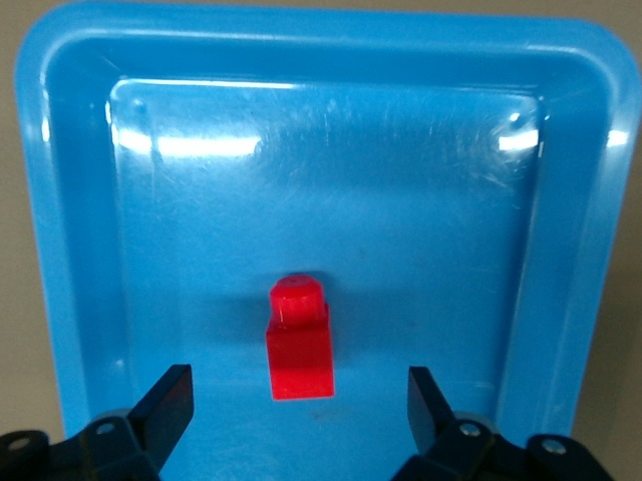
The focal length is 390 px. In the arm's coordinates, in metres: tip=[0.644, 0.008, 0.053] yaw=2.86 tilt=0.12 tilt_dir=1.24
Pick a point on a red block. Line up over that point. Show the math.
Red block: pixel (297, 336)
Where the gripper would land: (302, 366)
Offset right in the image ≈ -0.002 m
Offset up in the image ≈ 0.015 m
Image right, in the arm's axes = (cos(yaw), sin(yaw)) = (cos(2.86), sin(2.86)) = (-0.961, 0.278)
Image up, in the arm's axes = (-sin(yaw), cos(yaw)) = (-0.278, -0.961)
Move = offset right × image right + offset up × image up = -0.002 × (-0.961, 0.278) + 0.015 × (-0.278, -0.961) = (-0.002, -0.015) m
Target = tip + move = (0.644, 0.008) + (-0.002, -0.015) = (0.642, -0.007) m
Distance to move = √((-0.002)² + (-0.015)²) = 0.015 m
Lined up before the move (within 0.02 m)? 0.015 < 0.02, so yes
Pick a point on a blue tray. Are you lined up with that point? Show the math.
Blue tray: pixel (428, 162)
Where the gripper would land: (302, 366)
Offset right in the image ≈ 0.064 m
Offset up in the image ≈ 0.093 m
Image right, in the arm's axes = (cos(yaw), sin(yaw)) = (cos(2.86), sin(2.86)) = (-0.961, 0.278)
Image up, in the arm's axes = (-sin(yaw), cos(yaw)) = (-0.278, -0.961)
Move = offset right × image right + offset up × image up = 0.064 × (-0.961, 0.278) + 0.093 × (-0.278, -0.961) = (-0.087, -0.072) m
Target = tip + move = (0.644, 0.008) + (-0.087, -0.072) = (0.557, -0.064) m
Distance to move = √((-0.087)² + (-0.072)²) = 0.113 m
Lined up (within 0.02 m)? 0.113 ≥ 0.02, so no
